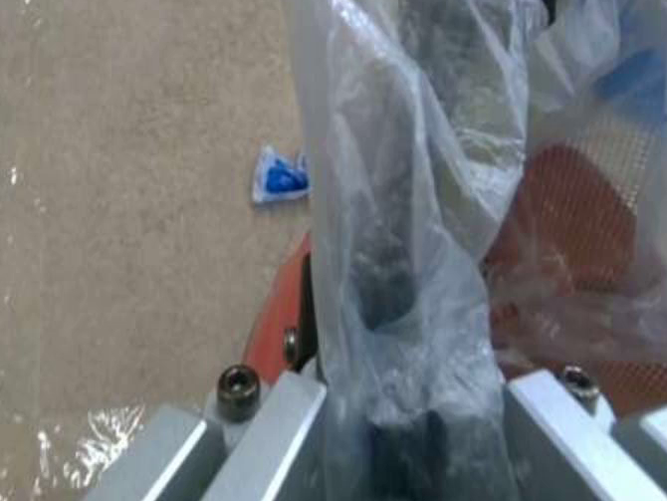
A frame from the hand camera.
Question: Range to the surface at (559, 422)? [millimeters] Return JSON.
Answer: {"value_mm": 79}

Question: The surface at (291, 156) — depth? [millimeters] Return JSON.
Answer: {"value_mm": 496}

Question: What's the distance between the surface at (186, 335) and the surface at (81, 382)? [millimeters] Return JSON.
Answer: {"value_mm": 84}

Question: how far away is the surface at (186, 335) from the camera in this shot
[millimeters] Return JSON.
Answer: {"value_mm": 415}

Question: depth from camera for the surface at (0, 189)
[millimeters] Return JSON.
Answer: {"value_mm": 409}

